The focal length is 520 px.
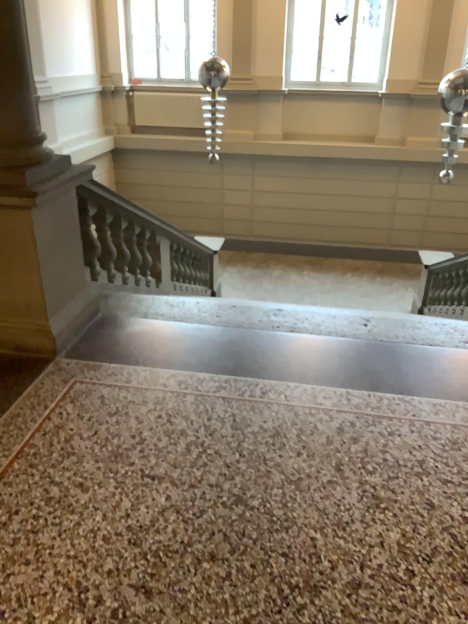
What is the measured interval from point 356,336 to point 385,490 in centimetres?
118

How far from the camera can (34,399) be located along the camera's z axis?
2445 millimetres

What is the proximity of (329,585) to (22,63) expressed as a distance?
2.50 meters

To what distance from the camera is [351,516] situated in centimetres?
185

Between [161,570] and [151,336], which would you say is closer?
[161,570]

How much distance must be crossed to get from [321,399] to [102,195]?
86.2 inches

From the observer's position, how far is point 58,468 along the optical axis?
80.3 inches

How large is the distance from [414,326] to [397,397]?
75cm

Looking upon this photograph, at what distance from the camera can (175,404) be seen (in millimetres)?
2436

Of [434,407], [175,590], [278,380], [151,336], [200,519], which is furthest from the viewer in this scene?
[151,336]

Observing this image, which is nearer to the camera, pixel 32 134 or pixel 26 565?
pixel 26 565

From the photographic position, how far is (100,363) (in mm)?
2748

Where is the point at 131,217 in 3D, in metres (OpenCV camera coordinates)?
(-0.79, -0.69, 4.09)

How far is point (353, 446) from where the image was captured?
86.0 inches

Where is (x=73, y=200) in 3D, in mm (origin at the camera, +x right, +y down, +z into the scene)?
(-879, -579, 2873)

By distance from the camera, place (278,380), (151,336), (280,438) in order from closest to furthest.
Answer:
(280,438)
(278,380)
(151,336)

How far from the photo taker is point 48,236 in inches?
102

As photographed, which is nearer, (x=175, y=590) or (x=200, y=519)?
(x=175, y=590)

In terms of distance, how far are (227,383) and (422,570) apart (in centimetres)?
123

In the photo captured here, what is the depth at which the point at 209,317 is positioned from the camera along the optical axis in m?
3.24

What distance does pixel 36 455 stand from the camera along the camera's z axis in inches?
82.7

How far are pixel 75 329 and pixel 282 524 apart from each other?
5.56 feet

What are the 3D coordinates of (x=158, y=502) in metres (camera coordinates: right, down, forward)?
(-0.27, 0.71, 1.89)
